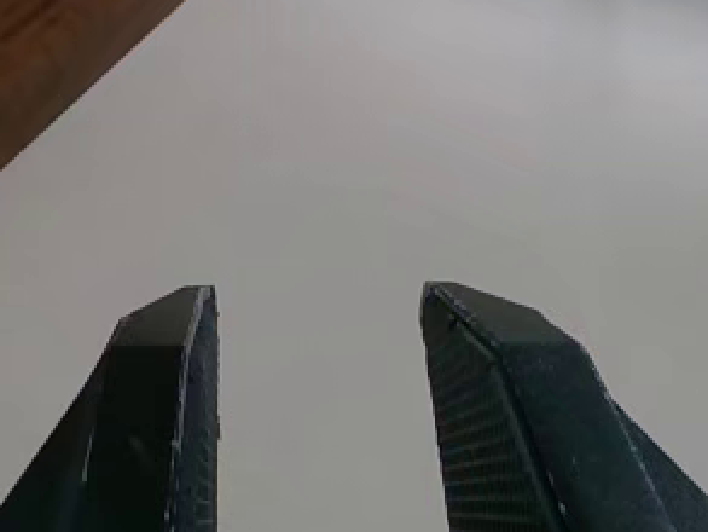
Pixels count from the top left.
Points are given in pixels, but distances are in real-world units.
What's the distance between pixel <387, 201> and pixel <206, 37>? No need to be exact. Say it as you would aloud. seven centimetres
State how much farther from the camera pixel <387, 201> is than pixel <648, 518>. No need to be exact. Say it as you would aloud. twelve centimetres
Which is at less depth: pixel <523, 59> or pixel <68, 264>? pixel <68, 264>
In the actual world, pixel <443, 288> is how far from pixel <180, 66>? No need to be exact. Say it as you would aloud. fourteen centimetres
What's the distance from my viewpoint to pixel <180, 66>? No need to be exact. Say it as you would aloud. twenty-two centimetres
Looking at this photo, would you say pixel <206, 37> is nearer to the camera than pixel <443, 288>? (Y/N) N
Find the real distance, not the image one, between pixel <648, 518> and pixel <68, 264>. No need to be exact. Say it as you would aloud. twelve centimetres
